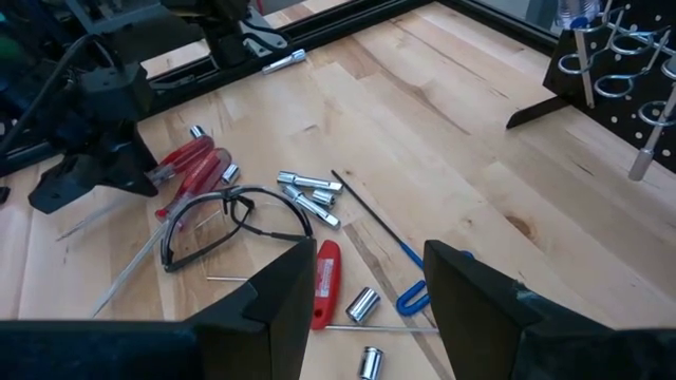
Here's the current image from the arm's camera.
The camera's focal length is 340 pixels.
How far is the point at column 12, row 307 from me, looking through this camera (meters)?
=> Close to 0.326 m.
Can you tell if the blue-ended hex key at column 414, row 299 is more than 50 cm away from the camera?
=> no
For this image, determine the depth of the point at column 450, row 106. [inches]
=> Around 16.4 in.
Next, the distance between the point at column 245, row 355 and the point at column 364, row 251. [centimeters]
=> Estimated: 26.5 cm.
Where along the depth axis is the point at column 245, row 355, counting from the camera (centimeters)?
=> About 4.8 cm from the camera.
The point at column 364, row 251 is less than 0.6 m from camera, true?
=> yes
